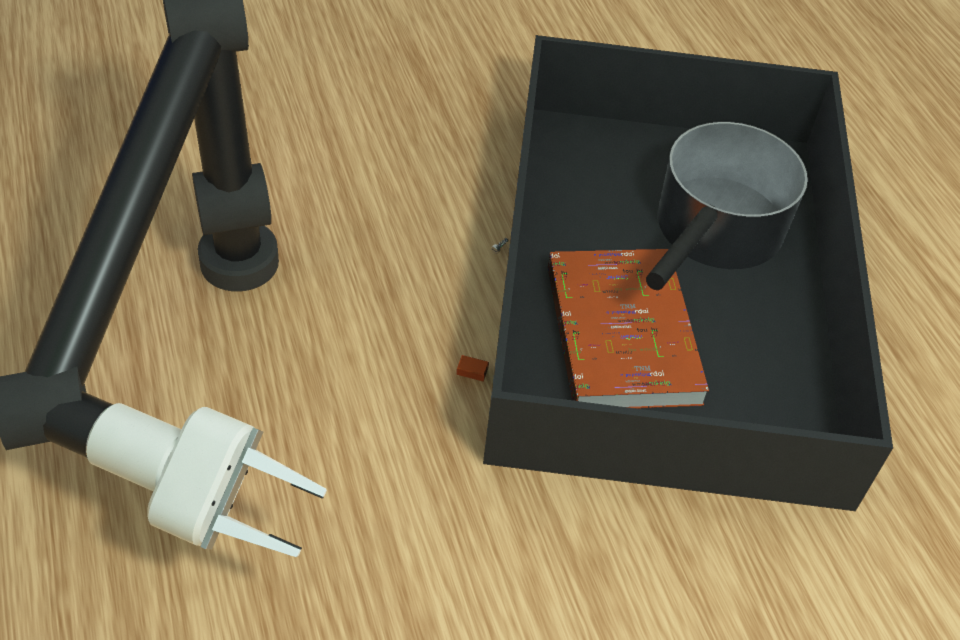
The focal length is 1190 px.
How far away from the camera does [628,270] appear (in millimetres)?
1432

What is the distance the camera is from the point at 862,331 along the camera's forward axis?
129.6 cm

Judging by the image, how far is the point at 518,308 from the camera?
1.42m

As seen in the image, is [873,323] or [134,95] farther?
[134,95]

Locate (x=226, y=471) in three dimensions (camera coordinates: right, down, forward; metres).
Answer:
(-0.227, 0.136, 1.070)

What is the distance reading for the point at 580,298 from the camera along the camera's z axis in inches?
55.02

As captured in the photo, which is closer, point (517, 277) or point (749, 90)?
point (517, 277)

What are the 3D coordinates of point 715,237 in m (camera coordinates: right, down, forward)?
(0.285, -0.100, 1.446)

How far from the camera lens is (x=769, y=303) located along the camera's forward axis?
145.1 cm

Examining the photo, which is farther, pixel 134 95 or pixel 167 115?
pixel 134 95

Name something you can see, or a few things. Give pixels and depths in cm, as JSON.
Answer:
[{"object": "block", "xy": [472, 368], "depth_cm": 134.1}]

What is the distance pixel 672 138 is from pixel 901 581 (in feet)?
2.25

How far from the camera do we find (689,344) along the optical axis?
53.69 inches

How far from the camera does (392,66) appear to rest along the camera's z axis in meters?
1.70

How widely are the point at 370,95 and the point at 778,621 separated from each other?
2.930ft

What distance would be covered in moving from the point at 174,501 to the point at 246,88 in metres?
0.76

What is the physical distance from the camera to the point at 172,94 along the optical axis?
1188 mm

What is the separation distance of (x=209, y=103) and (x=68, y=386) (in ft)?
1.12
